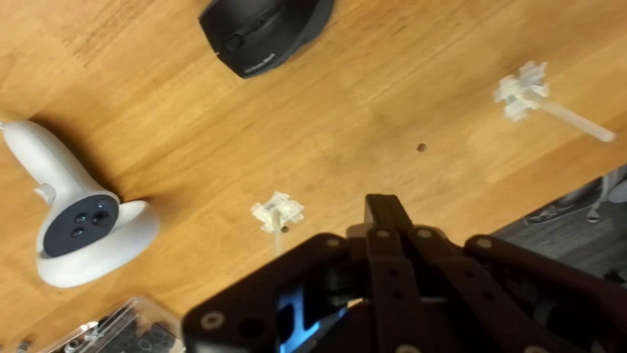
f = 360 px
Prompt: Next, the distance between the spot at (238,221) and the mouse at (267,32). (Unit: m) Roughly is fine.
Response: 0.19m.

Prompt: The mouse at (267,32) and the spot at (353,37): which of them is farther from the lens?
Response: The spot at (353,37).

Prompt: Depth estimate for the spot at (518,25), please. (Unit: m) Roughly is fine.
Response: 0.29m.

Prompt: Can you estimate how far the spot at (518,25) is from the spot at (353,37), in m? Roughly is fine.
Response: 0.14m.

Prompt: In this picture, how far from the camera is the spot at (250,179), in m? Roughly is fine.
Response: 0.34m.

Prompt: how far away is the spot at (535,331) from the spot at (582,214)
(Unit: m) Roughly is fine.
Response: 1.63m.

